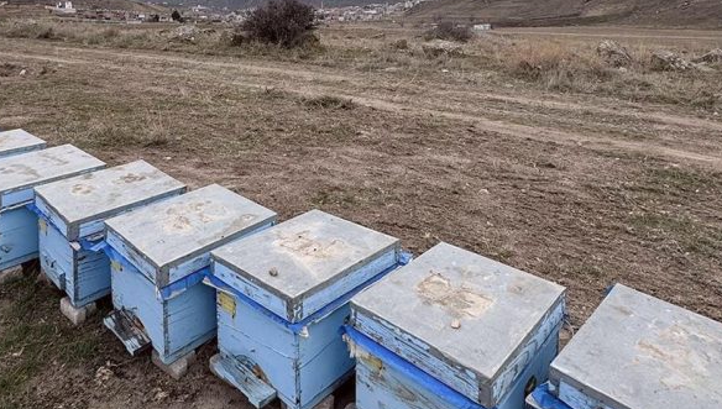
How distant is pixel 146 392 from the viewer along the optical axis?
9.04 ft

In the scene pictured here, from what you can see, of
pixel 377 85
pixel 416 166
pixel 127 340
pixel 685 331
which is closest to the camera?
pixel 685 331

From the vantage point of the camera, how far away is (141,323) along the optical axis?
2868mm

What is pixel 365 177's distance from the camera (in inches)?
238

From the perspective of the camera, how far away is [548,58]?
1341 cm

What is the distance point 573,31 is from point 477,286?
39416 mm

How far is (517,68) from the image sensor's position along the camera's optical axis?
13.5m

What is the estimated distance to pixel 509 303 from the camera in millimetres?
2230

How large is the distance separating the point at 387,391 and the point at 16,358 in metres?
2.24

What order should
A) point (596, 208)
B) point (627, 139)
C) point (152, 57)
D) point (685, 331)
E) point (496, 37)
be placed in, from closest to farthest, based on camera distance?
point (685, 331), point (596, 208), point (627, 139), point (152, 57), point (496, 37)

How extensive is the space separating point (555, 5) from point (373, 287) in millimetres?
71339

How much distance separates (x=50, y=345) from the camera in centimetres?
305

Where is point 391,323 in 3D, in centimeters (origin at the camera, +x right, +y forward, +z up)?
(11, 204, -46)

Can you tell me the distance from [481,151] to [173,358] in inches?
210

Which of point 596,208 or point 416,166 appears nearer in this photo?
point 596,208

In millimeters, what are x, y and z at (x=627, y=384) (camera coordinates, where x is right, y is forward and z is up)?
(869, 1781, -590)

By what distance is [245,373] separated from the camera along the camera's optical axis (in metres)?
2.60

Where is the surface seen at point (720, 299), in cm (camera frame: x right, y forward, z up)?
(248, 379, -66)

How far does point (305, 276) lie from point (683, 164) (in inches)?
239

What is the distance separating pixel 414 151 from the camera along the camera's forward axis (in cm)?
709

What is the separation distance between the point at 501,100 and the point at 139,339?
889 centimetres

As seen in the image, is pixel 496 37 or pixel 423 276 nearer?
pixel 423 276
